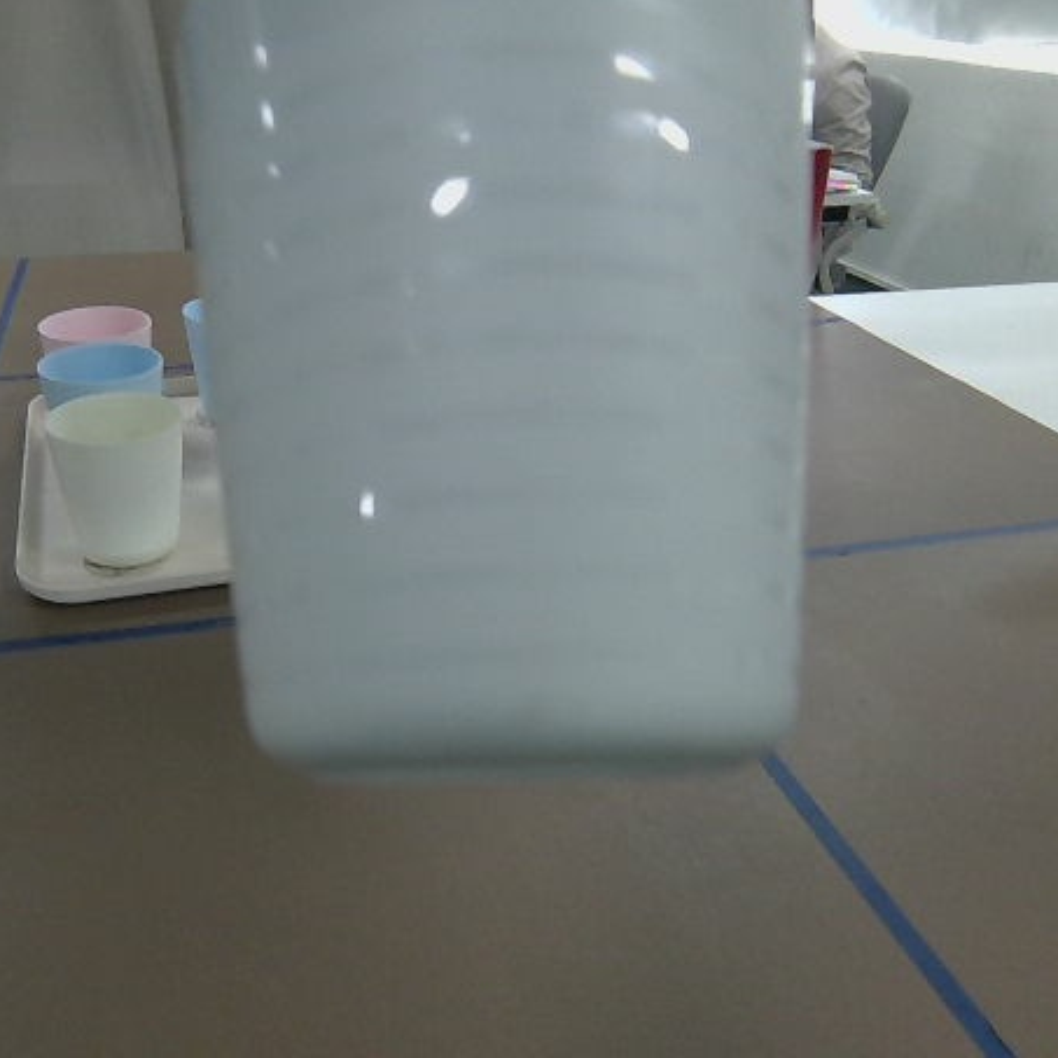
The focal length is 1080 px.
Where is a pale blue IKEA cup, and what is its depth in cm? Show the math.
Position in the image: (101, 367)
Edges: (41, 379), (161, 364)
Span in the image = √((161 − 41)² + (379 − 364)²) = 121 px
Physical span ≈ 7.4 cm
Depth = focal length × physical span ÷ span in the image = 1080 × 7.4 ÷ 121 = 66.0 cm
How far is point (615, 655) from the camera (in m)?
0.14
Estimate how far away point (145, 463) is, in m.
0.59
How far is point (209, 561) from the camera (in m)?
0.63
